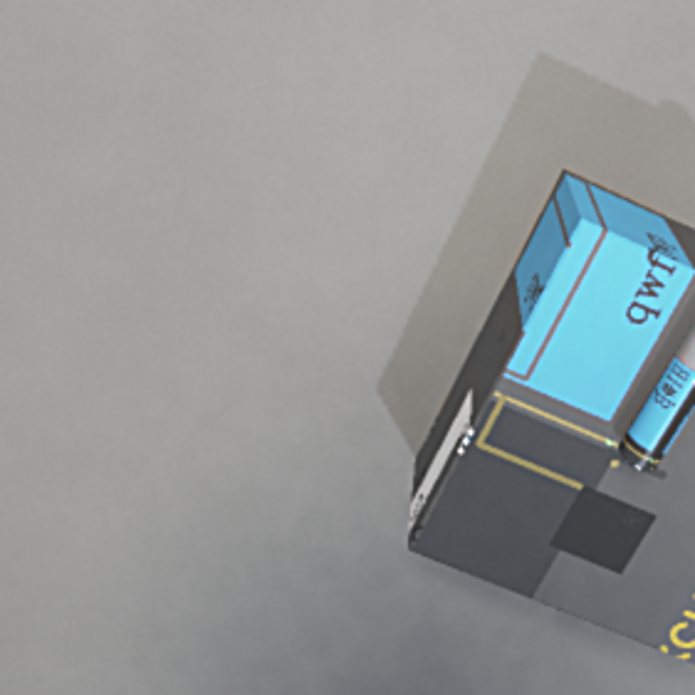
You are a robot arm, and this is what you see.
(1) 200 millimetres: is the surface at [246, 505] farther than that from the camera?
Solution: Yes.
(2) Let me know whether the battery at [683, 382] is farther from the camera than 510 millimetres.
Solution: No.
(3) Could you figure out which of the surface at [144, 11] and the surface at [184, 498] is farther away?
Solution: surface at [184, 498]
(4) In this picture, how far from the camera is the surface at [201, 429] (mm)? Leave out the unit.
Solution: 332
